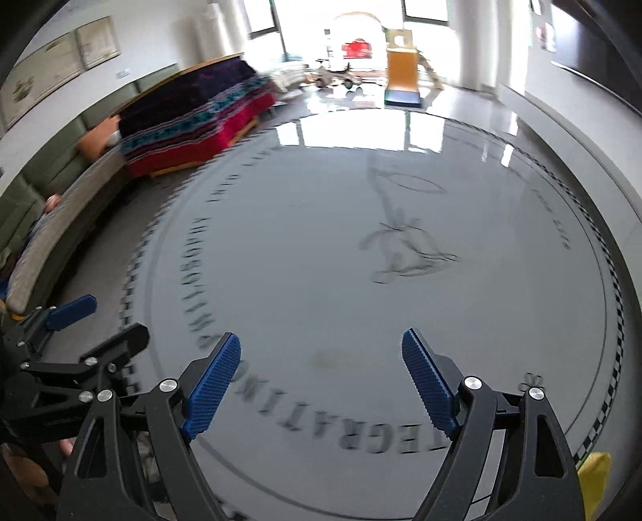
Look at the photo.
Input: does the camera sit more than 0.1 m from the surface at (269, 395)
Answer yes or no.
Output: yes
Input: Could you estimate how far the surface at (476, 194) is from the camera? (in m) A rough figure will do.
Output: 0.28 m
Input: Now determine: the surface at (176, 347) or the surface at (220, 73), which is farther from the camera?
Output: the surface at (220, 73)
Input: Straight-line distance, the surface at (220, 73) to the surface at (338, 84)? (in m) A rough figure will do.
Output: 1.71 m
Input: how far away is the surface at (338, 84) from the camera in this shot
(in m) A rough figure will do.
Output: 2.24 m
Input: How do the surface at (466, 137) and the surface at (432, 91) compare, which is closer to the camera?
Output: the surface at (466, 137)
